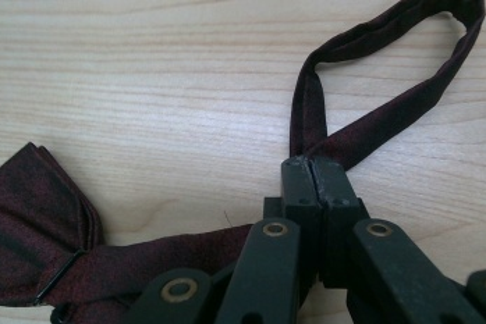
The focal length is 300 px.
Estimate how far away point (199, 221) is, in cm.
11.4
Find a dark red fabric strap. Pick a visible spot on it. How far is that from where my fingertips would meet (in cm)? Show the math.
Where the fingertips would meet: pixel (308, 184), depth: about 11.2 cm
Dark red fabric strap: pixel (355, 141), depth: about 9.4 cm
Ahead = object depth - fingertip depth = 9.4 - 11.2 = -1.8 cm
Right of the fingertips: about 1.3 cm
Down from the fingertips: about -1.4 cm
Total distance = sqrt(ahead^2 + right^2 + down^2) = sqrt((-1.8)^2 + 1.3^2 + (-1.4)^2) = 2.6 cm
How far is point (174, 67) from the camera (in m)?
0.122
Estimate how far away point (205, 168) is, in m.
0.116
